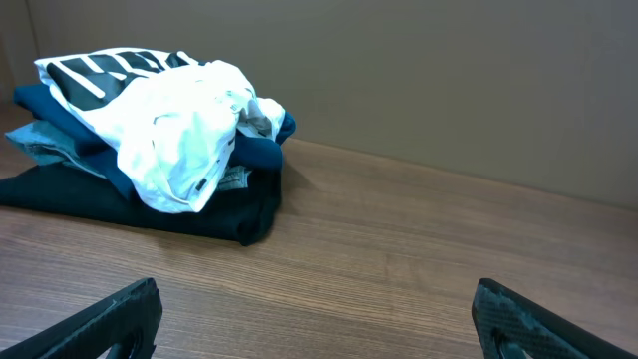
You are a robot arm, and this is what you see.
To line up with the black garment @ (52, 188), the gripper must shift left.
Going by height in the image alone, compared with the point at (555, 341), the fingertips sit higher.
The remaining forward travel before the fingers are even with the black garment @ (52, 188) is 22.4 cm.
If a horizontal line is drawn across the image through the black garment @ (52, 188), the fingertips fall below it.
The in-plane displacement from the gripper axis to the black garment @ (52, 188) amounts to 27.8 cm left and 8.3 cm down.
